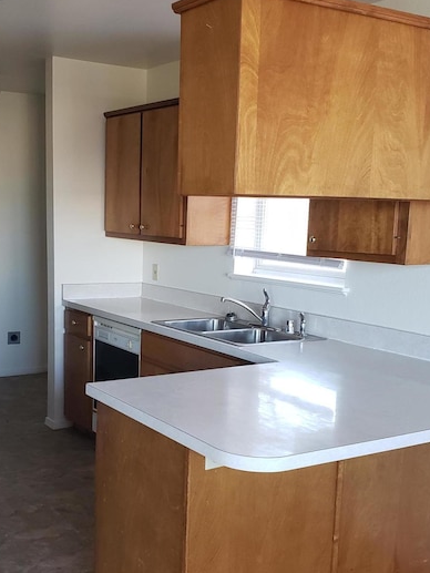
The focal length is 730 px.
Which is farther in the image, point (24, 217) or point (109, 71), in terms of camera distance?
point (24, 217)

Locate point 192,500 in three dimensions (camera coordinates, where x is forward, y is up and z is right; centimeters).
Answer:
(203, -61, -6)

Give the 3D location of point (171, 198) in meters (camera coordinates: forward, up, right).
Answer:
(4.31, 0.51, -0.26)

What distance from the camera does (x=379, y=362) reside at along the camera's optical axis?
3100 millimetres

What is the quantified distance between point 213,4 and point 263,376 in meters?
1.28

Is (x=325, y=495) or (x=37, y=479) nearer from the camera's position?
(x=325, y=495)

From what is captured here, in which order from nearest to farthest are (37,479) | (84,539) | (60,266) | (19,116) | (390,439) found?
(390,439)
(84,539)
(37,479)
(60,266)
(19,116)

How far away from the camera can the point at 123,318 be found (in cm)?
421

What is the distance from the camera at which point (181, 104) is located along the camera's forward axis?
2.33 metres

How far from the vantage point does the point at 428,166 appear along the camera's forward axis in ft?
8.39

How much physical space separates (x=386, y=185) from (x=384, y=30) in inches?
18.6

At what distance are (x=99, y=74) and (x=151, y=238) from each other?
1.23 meters

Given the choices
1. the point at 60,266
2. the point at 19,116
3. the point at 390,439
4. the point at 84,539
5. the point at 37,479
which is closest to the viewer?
the point at 390,439

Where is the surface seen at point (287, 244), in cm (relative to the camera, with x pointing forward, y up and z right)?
(406, 23, 40)

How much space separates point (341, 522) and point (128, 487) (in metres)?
0.71

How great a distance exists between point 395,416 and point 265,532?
1.77 ft

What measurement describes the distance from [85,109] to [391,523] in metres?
3.43

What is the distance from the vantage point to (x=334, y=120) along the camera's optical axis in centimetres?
228

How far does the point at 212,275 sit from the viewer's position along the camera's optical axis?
4551 mm

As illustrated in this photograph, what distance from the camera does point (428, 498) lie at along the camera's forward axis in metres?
2.56

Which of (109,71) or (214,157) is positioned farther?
(109,71)

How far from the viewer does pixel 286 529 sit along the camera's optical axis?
7.29 feet

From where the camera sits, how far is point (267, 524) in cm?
218
